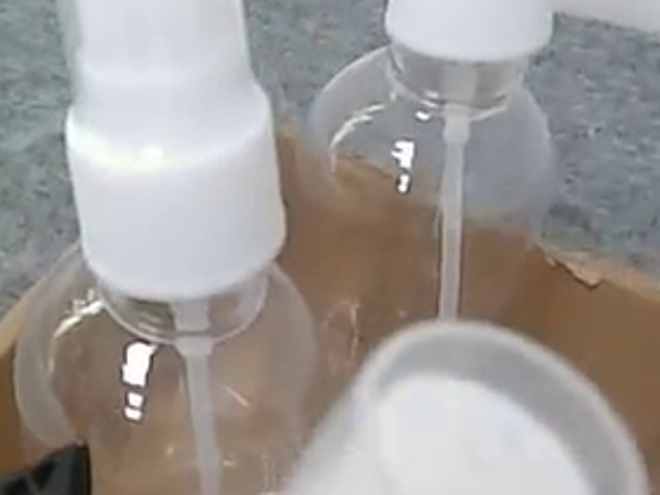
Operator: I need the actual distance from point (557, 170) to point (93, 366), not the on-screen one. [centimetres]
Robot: About 21.3 cm.
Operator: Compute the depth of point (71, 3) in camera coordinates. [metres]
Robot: I'd estimate 0.106 m.
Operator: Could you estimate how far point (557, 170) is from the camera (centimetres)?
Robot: Around 32.2 cm.
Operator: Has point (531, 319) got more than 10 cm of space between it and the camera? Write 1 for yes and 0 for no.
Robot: 1
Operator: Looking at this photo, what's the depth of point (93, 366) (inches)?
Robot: That's 5.3 in.
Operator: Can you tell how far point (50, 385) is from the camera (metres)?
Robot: 0.142 m from the camera.
